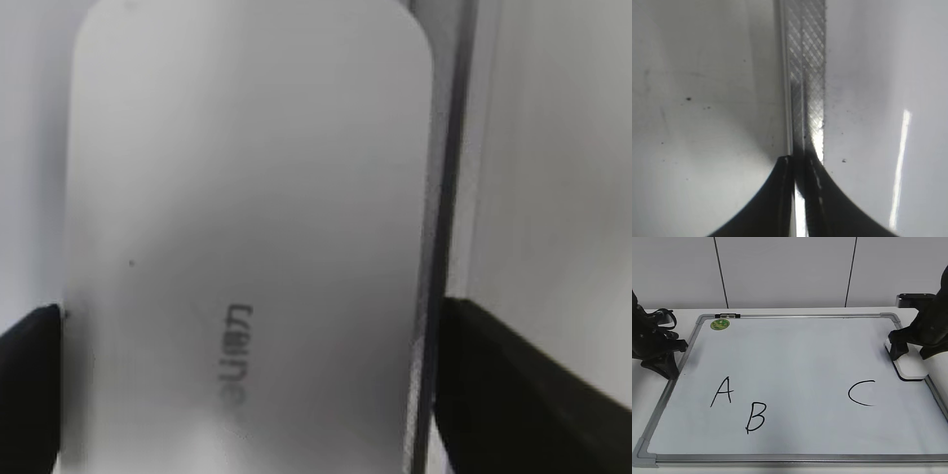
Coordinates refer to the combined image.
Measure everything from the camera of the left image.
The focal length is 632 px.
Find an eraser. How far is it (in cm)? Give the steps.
Position in the image: (247, 251)
Edge pixels: (67, 258), (417, 271)
Size in the image = √((417 - 67)² + (271 - 258)²) = 350 px
Physical size ≈ 6.0 cm
Depth = focal length · physical size / size in the image = 632 · 6.0 / 350 = 10.8 cm
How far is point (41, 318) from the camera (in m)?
0.109
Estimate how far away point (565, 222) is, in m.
0.152
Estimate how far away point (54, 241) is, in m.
0.148
